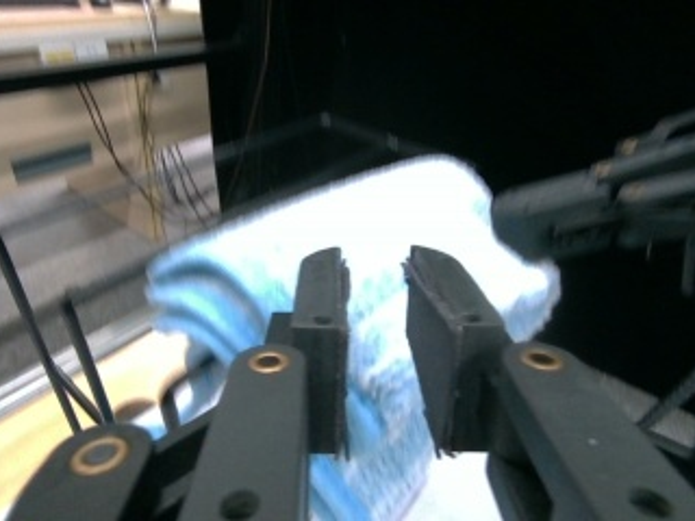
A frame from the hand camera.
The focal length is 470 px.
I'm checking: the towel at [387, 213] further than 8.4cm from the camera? yes
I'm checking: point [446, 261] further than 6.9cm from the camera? yes
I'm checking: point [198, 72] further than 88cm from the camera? yes
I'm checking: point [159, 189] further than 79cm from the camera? yes
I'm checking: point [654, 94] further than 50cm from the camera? yes
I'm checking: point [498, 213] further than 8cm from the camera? yes
